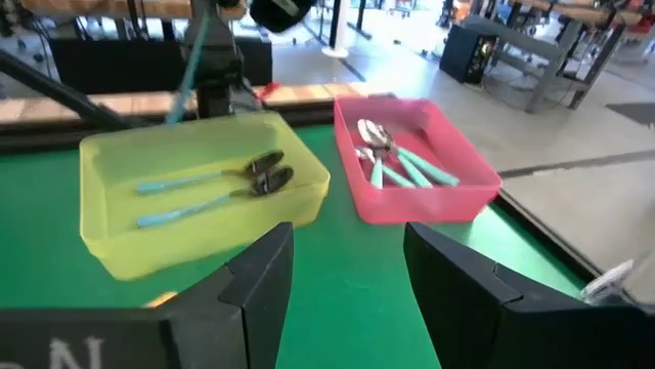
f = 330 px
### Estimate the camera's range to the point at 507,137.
98.3 inches from the camera.

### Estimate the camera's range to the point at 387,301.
13.6 inches from the camera.

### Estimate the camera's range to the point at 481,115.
108.8 inches from the camera.

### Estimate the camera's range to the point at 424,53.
153.2 inches from the camera.

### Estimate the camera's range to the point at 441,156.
22.0 inches from the camera.

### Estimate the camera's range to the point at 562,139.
100.8 inches from the camera.

